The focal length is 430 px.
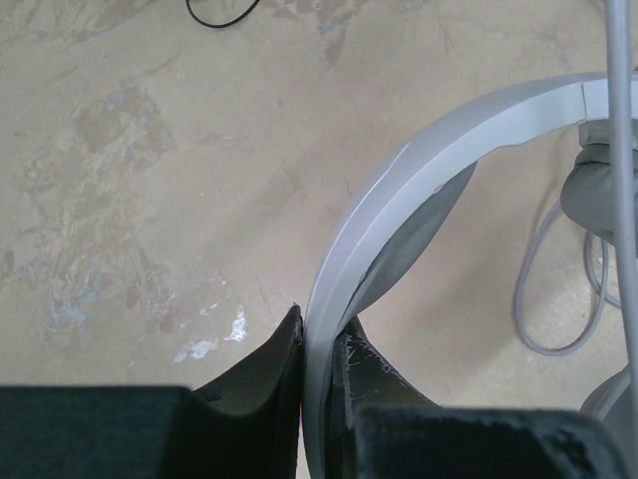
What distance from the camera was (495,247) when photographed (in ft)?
1.085

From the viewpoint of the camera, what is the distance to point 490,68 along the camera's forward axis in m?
0.342

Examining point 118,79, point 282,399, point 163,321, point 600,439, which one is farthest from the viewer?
point 118,79

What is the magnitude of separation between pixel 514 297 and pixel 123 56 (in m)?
0.395

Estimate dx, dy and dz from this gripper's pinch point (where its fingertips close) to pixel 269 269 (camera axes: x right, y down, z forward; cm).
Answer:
(-4.3, -0.1, 20.9)

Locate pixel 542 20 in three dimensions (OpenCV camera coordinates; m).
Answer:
(0.184, -0.180, 0.339)

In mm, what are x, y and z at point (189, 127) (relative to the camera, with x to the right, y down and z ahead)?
(-111, -97, 379)

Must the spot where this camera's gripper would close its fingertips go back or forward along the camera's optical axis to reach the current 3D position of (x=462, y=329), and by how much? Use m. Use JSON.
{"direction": "forward", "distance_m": 0.182}

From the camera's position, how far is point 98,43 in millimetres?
399

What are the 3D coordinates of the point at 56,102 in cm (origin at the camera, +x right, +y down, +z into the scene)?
(-23.5, -12.3, 40.0)

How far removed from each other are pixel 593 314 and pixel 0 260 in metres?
0.501

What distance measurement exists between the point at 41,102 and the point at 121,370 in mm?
250

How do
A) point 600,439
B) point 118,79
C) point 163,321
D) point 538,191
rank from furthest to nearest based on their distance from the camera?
1. point 118,79
2. point 163,321
3. point 538,191
4. point 600,439

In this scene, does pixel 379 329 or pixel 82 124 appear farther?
pixel 82 124

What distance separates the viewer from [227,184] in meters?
0.369

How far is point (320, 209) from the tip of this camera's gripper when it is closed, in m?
0.213

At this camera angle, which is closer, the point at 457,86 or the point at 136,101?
the point at 457,86

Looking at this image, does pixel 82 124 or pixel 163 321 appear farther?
pixel 82 124

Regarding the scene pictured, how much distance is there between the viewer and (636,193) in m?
0.116

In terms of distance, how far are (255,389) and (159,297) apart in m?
0.317

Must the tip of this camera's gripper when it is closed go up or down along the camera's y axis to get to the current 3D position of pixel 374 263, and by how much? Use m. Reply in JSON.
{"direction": "up", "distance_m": 0.020}

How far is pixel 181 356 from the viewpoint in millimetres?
363

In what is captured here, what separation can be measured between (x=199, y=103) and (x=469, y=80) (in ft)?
0.751

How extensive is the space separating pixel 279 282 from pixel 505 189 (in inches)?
7.80

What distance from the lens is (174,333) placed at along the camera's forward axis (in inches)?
14.40

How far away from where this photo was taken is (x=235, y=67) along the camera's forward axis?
37.7 centimetres

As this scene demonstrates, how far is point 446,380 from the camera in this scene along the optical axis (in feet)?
1.078
